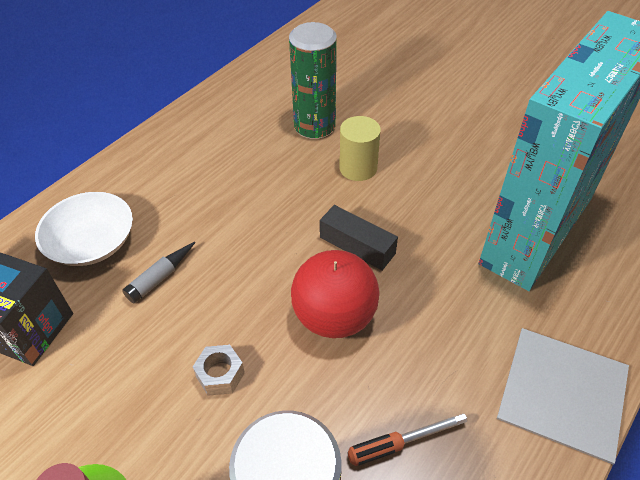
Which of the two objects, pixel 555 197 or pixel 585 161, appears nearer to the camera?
pixel 585 161

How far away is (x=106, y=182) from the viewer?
720 millimetres

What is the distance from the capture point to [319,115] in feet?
2.40

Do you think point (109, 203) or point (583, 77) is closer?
point (583, 77)

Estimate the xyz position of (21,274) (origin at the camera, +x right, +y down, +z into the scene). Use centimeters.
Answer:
(-26.5, 3.1, 54.0)

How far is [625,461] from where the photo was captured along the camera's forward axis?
1363mm

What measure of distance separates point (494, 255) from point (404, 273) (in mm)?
92

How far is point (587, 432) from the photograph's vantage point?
518 millimetres

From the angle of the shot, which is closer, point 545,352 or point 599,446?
point 599,446

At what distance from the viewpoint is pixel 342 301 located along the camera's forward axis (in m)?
0.53

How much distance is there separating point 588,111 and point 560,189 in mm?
73

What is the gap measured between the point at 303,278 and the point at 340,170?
0.716ft

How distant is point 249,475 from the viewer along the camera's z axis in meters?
0.39

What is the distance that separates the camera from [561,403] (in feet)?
1.75

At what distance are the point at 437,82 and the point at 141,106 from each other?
1591mm

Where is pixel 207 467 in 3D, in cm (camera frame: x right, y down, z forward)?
(-9.3, 18.9, 50.6)

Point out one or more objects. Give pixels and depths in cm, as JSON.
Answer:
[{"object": "block", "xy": [358, 237], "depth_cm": 62.5}, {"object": "nut", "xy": [213, 359], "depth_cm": 55.8}]

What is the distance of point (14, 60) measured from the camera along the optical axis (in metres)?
2.38
